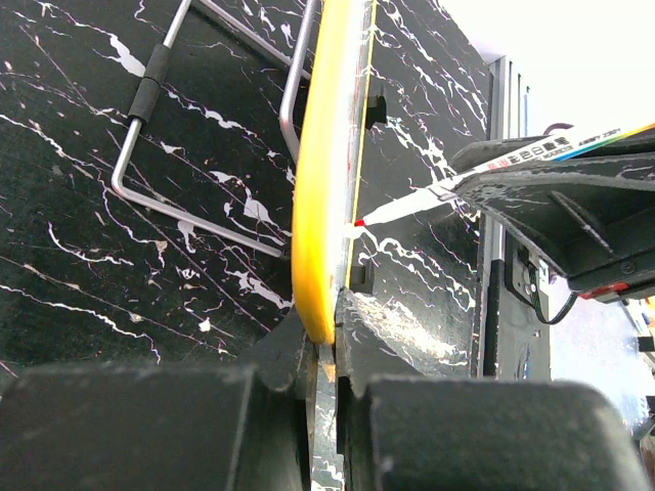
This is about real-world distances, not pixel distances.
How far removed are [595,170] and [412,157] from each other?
0.249 meters

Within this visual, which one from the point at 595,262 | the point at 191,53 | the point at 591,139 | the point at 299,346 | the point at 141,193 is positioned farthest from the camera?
the point at 191,53

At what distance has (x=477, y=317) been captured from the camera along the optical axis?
40.4 centimetres

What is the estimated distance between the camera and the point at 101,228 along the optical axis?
195mm

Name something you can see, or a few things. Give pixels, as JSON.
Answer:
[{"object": "bent wire stand", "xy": [217, 229]}]

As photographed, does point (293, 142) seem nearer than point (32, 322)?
No

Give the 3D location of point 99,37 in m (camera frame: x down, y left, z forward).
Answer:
(-0.116, 0.125, 0.215)

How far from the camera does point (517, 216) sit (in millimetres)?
175

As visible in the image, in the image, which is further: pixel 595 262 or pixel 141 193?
pixel 141 193

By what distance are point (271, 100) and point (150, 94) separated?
0.290 feet

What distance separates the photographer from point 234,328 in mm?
228

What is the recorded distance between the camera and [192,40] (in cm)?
25.4

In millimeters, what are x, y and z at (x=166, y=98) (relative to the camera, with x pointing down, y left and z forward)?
(-88, 96, 233)

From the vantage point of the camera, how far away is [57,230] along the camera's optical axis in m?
0.182

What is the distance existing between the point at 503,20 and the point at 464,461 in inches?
28.03

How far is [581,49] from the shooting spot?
0.622 m

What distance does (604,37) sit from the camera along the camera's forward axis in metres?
0.600

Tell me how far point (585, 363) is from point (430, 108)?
418mm
